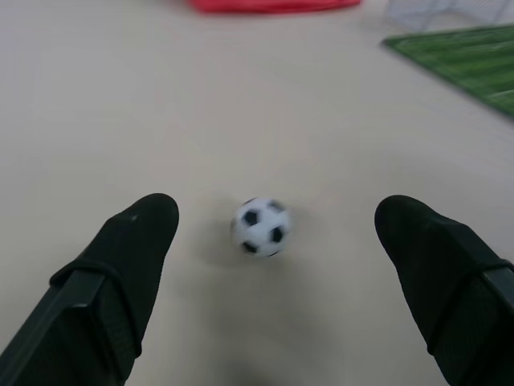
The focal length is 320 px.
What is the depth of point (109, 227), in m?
0.073
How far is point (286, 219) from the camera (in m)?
0.122
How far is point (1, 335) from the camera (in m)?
0.096
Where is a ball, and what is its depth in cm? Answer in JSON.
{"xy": [262, 227], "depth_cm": 11.7}
